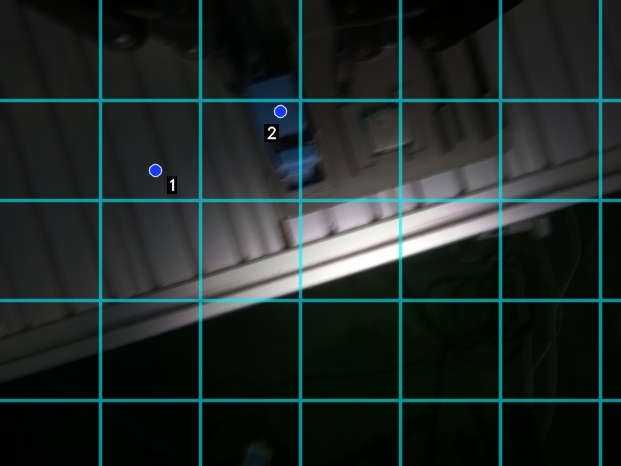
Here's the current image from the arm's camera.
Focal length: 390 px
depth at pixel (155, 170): 33.2 centimeters
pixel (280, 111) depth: 17.3 centimeters
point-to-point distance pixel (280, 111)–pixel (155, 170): 20.0 centimeters
